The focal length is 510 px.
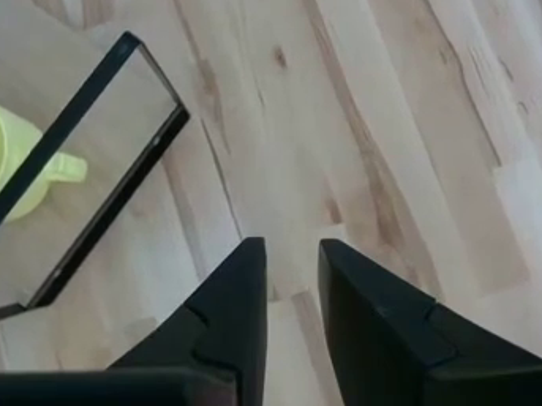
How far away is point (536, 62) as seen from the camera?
0.451 meters

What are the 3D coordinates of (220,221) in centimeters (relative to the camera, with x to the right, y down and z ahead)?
(-4.3, 1.6, 44.2)

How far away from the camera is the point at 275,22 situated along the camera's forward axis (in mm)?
456

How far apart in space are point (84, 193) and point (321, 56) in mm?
233

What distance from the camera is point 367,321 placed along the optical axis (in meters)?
0.081

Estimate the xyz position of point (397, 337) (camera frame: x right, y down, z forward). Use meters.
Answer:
(0.017, 0.018, 0.070)

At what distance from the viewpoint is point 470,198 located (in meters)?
0.442

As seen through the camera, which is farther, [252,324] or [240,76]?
[240,76]

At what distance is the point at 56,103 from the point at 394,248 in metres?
0.303

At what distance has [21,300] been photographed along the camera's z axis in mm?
393

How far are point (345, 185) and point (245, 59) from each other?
0.142 meters

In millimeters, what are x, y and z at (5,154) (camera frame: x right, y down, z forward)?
(-163, -30, 311)

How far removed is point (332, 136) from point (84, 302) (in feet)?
0.836

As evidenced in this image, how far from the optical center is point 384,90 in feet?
1.478

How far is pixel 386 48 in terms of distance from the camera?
17.86 inches

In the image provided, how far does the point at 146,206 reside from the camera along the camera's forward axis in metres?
0.444

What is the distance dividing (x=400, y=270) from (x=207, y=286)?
378mm

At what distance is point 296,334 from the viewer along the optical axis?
1.425 ft

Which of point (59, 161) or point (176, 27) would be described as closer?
point (59, 161)

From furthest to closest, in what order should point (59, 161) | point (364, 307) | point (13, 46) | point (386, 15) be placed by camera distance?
1. point (386, 15)
2. point (13, 46)
3. point (59, 161)
4. point (364, 307)

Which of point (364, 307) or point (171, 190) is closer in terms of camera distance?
point (364, 307)

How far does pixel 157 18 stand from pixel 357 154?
0.218 metres

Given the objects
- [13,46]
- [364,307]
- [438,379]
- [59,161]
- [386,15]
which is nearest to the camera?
[438,379]
